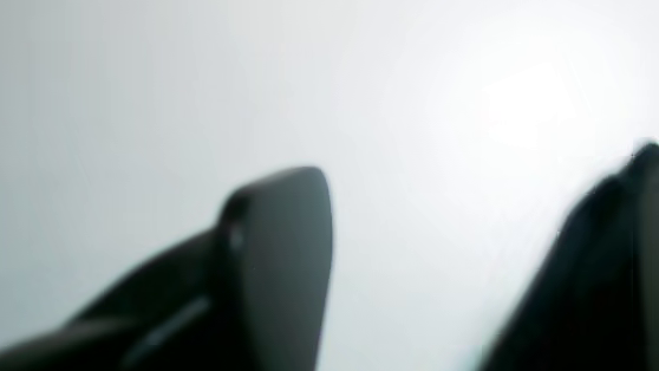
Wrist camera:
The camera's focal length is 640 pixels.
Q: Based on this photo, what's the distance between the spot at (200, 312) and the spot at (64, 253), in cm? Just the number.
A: 10.8
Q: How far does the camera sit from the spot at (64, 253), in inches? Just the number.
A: 6.9
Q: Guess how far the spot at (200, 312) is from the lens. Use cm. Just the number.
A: 8.0
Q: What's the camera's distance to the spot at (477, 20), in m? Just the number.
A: 0.185
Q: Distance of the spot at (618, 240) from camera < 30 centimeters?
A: Yes
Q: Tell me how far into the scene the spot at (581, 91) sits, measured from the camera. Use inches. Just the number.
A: 6.9
